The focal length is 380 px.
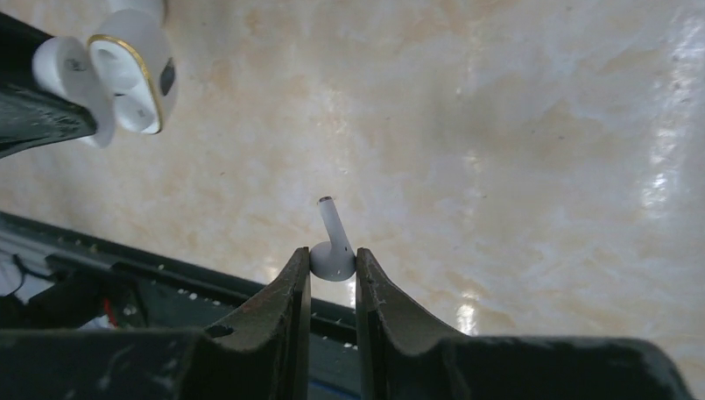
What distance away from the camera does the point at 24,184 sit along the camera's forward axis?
0.479 meters

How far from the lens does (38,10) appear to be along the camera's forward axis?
0.323m

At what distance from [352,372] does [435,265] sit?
14.5cm

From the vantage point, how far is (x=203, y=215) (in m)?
0.335

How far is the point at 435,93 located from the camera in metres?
0.202

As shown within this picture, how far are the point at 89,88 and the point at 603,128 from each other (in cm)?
22.4

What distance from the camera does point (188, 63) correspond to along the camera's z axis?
271 mm

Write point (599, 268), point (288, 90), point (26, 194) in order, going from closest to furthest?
point (599, 268), point (288, 90), point (26, 194)

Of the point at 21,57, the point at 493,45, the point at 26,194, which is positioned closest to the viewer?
the point at 21,57

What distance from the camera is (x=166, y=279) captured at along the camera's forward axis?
1.366ft

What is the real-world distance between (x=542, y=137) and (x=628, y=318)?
0.367 feet

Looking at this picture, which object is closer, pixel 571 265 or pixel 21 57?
pixel 21 57

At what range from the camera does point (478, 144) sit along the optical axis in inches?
8.00

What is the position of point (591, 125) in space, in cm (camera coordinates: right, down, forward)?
(11.1, -3.4, 17.7)

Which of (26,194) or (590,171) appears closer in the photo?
(590,171)

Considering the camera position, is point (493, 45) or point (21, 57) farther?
point (493, 45)

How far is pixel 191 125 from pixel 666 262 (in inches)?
12.37

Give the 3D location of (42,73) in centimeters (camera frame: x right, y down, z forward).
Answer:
(-11.5, -4.7, 13.6)

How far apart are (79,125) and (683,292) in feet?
0.939

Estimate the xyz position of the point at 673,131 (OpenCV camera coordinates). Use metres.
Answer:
(0.139, -0.030, 0.164)

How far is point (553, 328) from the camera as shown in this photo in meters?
0.227

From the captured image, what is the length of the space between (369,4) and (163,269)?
0.354 m

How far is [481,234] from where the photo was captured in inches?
8.82
